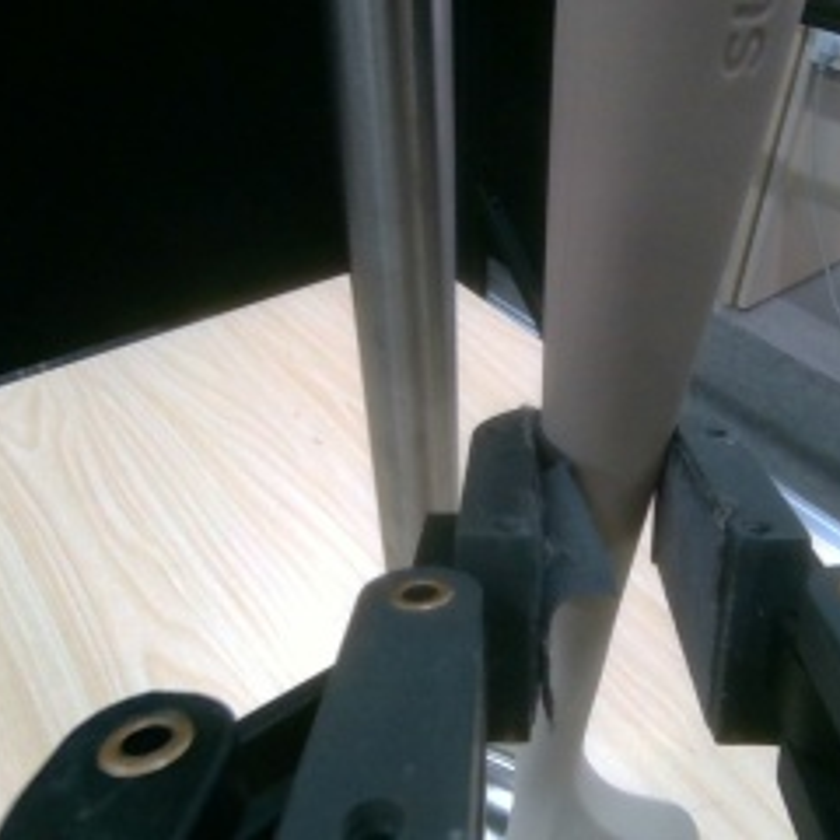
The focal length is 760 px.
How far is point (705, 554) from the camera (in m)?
0.081
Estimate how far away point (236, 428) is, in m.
0.531
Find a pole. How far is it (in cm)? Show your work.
Pixel: (400, 264)
Opposite edges: (351, 285), (452, 282)
Size in the image = sqrt((452 - 351)^2 + (285 - 282)^2) = 101 px
Physical size ≈ 1.8 cm
Distance = focal length * physical size / size in the image = 760 * 1.8 / 101 = 13.5 cm
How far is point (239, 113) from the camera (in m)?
0.877
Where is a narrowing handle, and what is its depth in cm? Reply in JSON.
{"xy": [645, 264], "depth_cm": 7.5}
